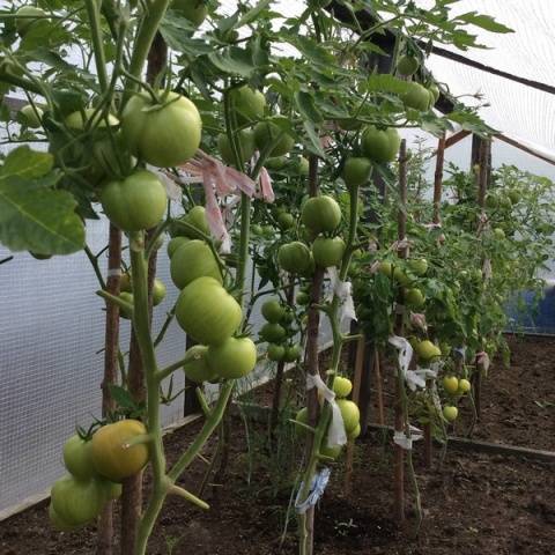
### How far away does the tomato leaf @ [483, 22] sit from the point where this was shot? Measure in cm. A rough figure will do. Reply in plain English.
From the lens, the tomato leaf @ [483, 22] is about 141 cm away.

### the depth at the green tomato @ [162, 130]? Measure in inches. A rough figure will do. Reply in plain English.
Seen from the camera, the green tomato @ [162, 130] lies at a depth of 42 in.

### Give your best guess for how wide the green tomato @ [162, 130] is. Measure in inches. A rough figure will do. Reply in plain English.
The green tomato @ [162, 130] measures 3 in across.

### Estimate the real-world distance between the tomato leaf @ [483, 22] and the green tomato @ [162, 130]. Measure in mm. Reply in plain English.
A string stretched from the tomato leaf @ [483, 22] to the green tomato @ [162, 130] would measure 573 mm.

